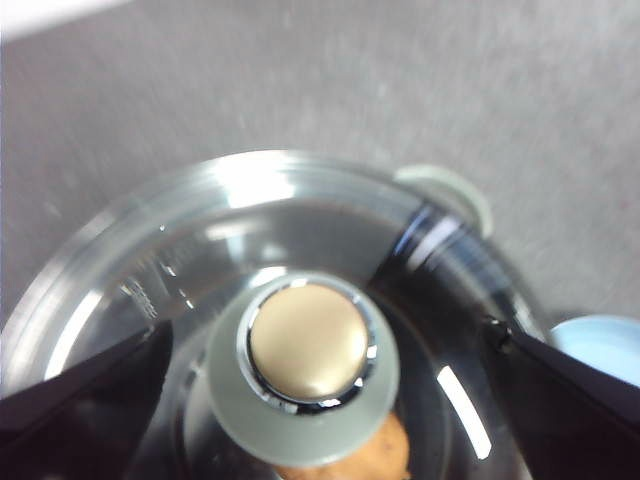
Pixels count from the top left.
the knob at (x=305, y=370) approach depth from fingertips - 8 millimeters
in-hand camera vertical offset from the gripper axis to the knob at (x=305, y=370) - down 19 millimeters
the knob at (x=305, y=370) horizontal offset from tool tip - left 7 millimeters
